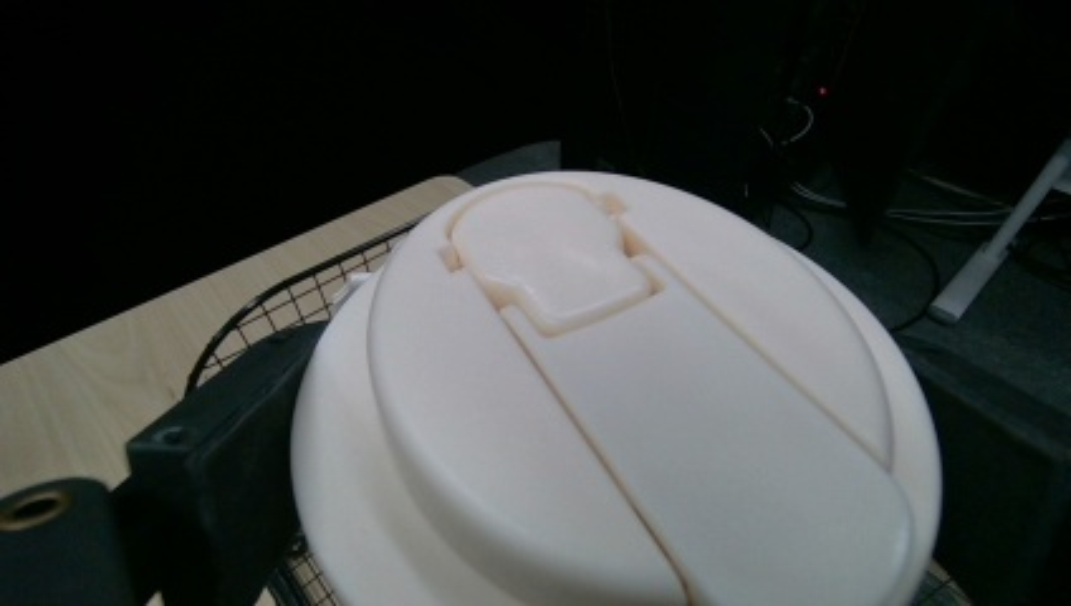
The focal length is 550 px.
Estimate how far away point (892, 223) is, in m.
1.73
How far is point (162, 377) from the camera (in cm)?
40.6
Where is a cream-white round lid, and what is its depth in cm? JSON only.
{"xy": [645, 415], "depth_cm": 6.3}
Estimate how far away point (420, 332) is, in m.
0.07
